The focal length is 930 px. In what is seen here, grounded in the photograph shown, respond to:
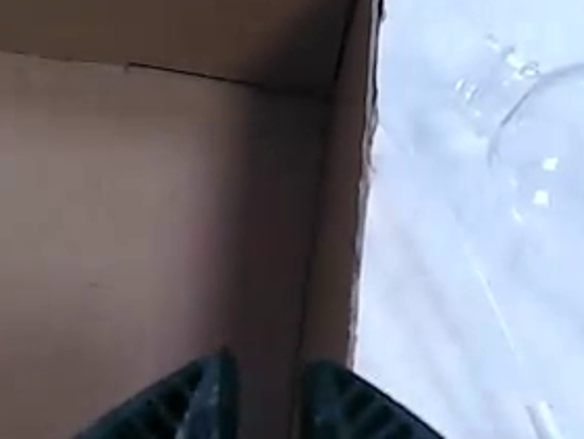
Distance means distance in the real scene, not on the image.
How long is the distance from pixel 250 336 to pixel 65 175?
58mm

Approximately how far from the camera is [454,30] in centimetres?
25.1

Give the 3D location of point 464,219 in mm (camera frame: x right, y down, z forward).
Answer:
(41, 0, 222)

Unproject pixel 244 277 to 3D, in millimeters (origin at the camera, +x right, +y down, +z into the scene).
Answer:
(-11, 13, 209)

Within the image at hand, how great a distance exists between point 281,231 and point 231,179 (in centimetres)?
1.8

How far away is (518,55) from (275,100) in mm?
66

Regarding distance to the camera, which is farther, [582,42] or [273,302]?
[582,42]

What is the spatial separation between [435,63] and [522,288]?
6.6cm

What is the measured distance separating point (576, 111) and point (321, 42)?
0.07m

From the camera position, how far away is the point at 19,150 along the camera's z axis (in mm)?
221

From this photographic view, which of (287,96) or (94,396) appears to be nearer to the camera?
(94,396)

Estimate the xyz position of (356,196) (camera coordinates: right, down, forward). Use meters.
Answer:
(0.011, -0.004, 0.162)

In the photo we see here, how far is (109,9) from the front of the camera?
0.703ft

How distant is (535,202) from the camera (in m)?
0.23

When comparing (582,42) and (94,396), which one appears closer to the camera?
(94,396)

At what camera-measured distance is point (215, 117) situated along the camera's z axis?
0.753 ft

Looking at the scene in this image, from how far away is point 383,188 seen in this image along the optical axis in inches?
8.85

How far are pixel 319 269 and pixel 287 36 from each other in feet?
0.18

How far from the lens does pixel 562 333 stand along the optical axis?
8.23 inches

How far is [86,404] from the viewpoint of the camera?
192 millimetres

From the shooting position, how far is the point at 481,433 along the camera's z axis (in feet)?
0.64
